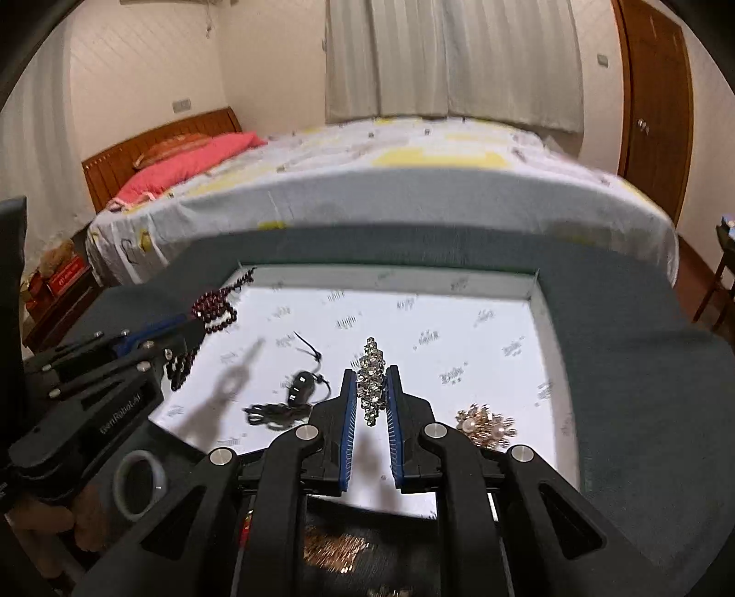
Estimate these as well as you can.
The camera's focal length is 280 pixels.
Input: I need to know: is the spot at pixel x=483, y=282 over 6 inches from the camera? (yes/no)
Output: Yes
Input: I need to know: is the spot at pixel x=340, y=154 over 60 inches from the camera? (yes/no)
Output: No
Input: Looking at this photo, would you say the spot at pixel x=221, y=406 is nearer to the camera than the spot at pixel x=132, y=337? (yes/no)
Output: No
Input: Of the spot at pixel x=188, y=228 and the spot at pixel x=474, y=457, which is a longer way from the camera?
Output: spot at pixel x=188, y=228
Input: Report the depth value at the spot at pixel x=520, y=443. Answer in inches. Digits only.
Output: 6.0
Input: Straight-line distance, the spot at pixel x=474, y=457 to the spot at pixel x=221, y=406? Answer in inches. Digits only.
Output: 8.2
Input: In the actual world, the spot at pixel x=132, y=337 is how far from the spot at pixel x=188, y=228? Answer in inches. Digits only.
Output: 24.9
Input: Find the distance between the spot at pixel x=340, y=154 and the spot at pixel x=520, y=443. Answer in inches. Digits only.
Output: 27.6
